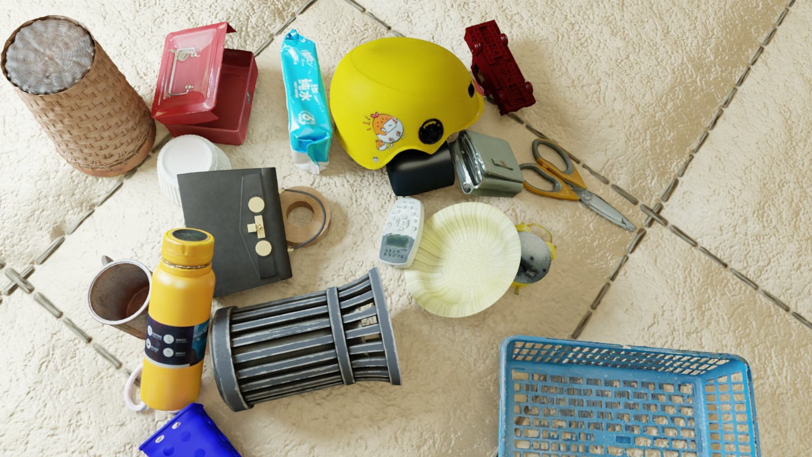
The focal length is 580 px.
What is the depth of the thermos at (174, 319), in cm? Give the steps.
Edges: (191, 227), (164, 410)
True size across the line of sight ≈ 24.0 cm
Size in the image = sqrt((191 - 164)^2 + (410 - 227)^2) = 185 px
Distance from the camera = focal length * true size / size in the image = 580 * 24.0 / 185 = 75.2 cm
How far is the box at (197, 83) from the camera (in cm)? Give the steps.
Edges: (220, 22), (219, 143)
True size across the line of sight ≈ 19.5 cm
Size in the image = sqrt((220 - 219)^2 + (143 - 22)^2) = 121 px
Distance from the camera = focal length * true size / size in the image = 580 * 19.5 / 121 = 93.5 cm
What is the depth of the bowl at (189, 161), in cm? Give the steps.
Edges: (160, 191), (220, 148)
True size across the line of sight ≈ 11.4 cm
Size in the image = sqrt((220 - 160)^2 + (191 - 148)^2) = 74 px
Distance from the camera = focal length * true size / size in the image = 580 * 11.4 / 74 = 89.4 cm
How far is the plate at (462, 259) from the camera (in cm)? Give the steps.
Edges: (405, 269), (518, 269)
True size across the line of sight ≈ 17.1 cm
Size in the image = 518 - 405 = 113 px
Distance from the camera = focal length * true size / size in the image = 580 * 17.1 / 113 = 87.8 cm
